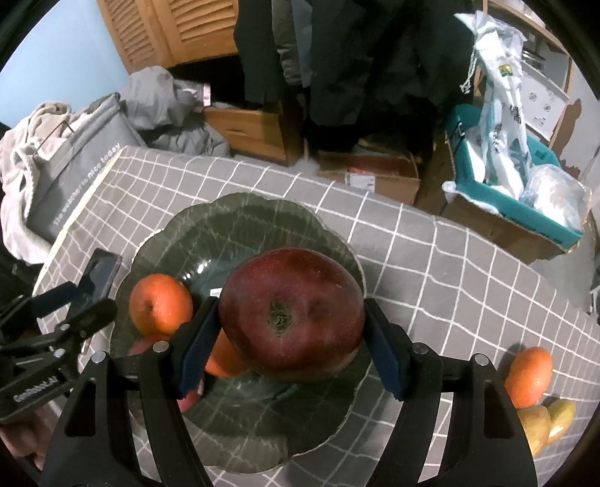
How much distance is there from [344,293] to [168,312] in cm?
16.1

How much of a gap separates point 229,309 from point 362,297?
60 millimetres

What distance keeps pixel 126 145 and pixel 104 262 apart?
28.9 centimetres

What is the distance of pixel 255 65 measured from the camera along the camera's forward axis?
38.6cm

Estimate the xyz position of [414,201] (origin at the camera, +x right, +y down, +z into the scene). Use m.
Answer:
(0.330, -0.110, 0.547)

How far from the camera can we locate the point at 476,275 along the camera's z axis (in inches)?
6.70

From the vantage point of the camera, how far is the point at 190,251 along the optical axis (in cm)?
24.0

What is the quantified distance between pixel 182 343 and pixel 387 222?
7.97 inches

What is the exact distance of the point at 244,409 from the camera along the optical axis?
16.5 centimetres

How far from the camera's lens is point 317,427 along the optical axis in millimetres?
137

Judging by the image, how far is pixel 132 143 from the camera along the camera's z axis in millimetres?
400

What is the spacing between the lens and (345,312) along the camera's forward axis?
0.294 feet

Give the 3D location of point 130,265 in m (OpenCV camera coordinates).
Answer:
(-0.222, 0.031, 0.265)

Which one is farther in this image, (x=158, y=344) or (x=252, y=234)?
(x=252, y=234)

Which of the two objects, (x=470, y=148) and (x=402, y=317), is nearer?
(x=402, y=317)

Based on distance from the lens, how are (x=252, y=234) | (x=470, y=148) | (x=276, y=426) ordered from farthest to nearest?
(x=470, y=148) > (x=252, y=234) > (x=276, y=426)

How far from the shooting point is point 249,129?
696 millimetres
